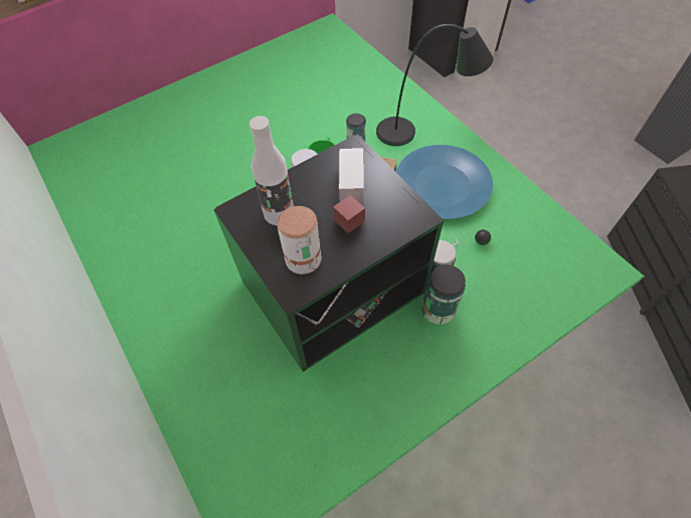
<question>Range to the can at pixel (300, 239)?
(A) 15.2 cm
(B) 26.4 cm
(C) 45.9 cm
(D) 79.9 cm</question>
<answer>D</answer>
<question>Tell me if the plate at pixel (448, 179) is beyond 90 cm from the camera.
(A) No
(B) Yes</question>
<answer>B</answer>
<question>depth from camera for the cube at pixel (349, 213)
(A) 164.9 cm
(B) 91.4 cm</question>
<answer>B</answer>
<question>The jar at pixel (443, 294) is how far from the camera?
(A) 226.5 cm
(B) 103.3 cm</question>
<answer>B</answer>
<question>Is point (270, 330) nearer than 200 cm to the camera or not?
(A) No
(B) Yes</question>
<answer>B</answer>
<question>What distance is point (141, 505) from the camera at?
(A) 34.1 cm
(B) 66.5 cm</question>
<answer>B</answer>
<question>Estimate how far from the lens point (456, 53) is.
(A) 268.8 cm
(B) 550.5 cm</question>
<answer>A</answer>
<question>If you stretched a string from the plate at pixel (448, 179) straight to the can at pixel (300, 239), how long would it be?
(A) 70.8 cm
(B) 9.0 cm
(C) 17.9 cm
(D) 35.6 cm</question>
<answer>A</answer>
